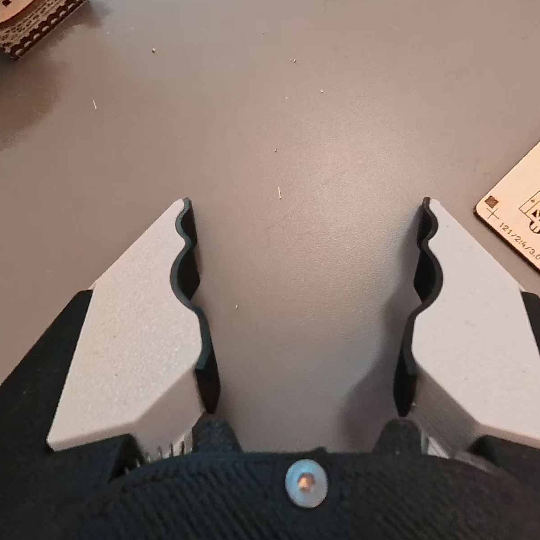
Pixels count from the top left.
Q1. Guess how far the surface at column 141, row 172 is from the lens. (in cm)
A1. 16.1 cm

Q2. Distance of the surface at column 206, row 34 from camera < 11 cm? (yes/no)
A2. no

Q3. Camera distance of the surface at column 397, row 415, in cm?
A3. 13.6 cm

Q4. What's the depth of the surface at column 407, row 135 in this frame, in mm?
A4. 149 mm

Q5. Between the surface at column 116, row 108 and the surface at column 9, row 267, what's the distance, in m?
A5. 0.080 m

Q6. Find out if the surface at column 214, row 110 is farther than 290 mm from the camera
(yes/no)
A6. no

